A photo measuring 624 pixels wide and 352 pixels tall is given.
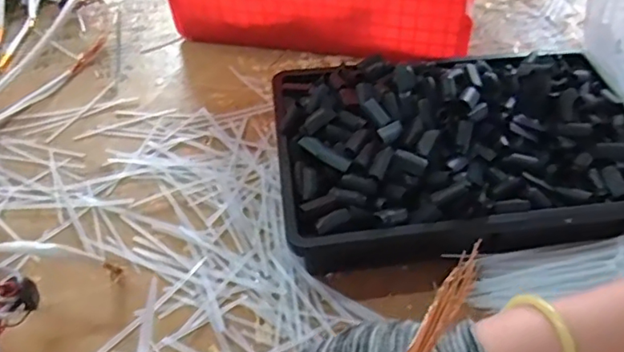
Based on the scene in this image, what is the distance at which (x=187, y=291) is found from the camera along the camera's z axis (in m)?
0.50

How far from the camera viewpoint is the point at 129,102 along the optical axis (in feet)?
2.28

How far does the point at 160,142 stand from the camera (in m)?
0.64

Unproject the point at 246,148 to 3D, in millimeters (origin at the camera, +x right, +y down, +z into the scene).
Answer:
(-70, -30, 625)

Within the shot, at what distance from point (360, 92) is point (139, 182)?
24.3 cm

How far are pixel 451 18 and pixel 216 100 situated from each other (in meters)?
0.30

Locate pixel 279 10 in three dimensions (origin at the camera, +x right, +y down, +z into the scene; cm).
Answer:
(-4.0, -20.5, 71.5)

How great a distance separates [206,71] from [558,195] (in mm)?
449

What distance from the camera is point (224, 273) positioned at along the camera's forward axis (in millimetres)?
512

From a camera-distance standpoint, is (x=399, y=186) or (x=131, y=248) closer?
(x=399, y=186)

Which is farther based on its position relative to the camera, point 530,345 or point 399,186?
point 399,186

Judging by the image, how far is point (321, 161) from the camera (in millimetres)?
509

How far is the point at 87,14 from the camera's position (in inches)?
32.38

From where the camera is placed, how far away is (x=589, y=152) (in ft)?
1.71

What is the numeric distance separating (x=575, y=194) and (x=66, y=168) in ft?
1.66

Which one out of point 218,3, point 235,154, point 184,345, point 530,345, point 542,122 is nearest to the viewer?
point 530,345

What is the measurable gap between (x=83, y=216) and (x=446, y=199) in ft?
1.14

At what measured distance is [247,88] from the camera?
0.70 metres

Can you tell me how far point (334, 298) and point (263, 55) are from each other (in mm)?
376

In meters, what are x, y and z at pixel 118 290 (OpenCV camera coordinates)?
(-0.171, 0.101, 0.518)

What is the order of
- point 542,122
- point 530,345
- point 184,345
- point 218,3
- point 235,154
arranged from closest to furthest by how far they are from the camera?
point 530,345 < point 184,345 < point 542,122 < point 235,154 < point 218,3

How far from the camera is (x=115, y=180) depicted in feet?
1.97

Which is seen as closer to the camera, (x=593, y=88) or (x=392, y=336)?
(x=392, y=336)
